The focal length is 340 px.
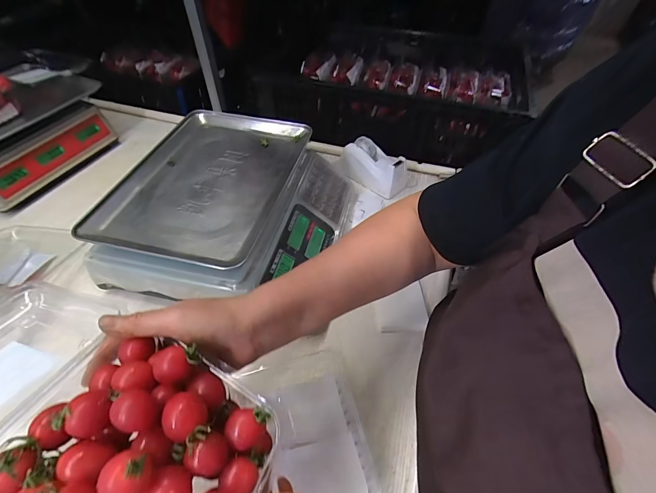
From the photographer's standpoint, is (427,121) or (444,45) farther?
(444,45)

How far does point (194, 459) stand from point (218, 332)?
0.290ft

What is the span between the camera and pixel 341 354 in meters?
0.46

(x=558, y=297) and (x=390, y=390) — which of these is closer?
(x=558, y=297)

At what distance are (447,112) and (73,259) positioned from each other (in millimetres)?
744

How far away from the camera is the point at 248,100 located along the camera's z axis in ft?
2.83

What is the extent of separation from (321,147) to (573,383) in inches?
26.64

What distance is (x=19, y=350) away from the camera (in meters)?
0.32

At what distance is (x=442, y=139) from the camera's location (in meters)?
0.74

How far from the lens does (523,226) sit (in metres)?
0.26

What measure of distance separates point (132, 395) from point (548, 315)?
284 millimetres

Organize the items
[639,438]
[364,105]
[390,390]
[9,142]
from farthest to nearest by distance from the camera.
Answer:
[364,105] > [9,142] > [390,390] > [639,438]

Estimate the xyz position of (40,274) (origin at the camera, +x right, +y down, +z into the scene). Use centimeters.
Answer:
(-46.8, 4.5, 55.1)

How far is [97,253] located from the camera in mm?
461

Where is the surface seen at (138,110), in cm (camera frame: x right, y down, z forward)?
(-49.1, -35.3, 87.9)

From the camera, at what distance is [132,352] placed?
0.28 metres

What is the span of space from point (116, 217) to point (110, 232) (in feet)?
0.09

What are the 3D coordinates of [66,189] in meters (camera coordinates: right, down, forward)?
(-0.515, -0.111, 0.668)

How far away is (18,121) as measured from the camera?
63.5cm

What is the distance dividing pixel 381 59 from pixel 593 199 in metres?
0.97

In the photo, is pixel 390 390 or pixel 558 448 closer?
pixel 558 448

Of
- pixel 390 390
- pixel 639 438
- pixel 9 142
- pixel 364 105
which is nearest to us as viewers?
pixel 639 438

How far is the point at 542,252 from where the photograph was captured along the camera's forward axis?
9.01 inches
